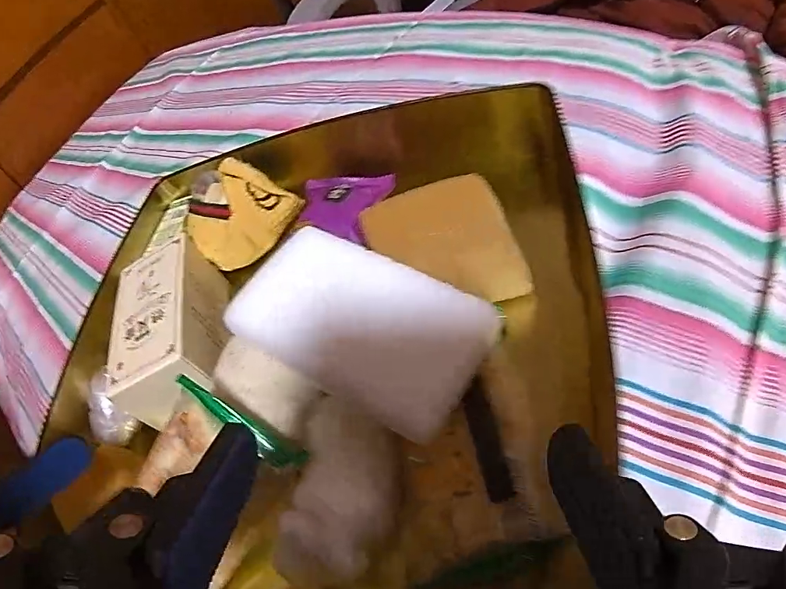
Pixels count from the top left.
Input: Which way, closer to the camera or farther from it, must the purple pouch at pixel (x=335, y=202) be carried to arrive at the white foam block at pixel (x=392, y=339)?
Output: closer
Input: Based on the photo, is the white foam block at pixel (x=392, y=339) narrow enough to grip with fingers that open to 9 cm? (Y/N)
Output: Y
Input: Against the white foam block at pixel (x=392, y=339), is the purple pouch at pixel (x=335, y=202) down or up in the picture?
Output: up
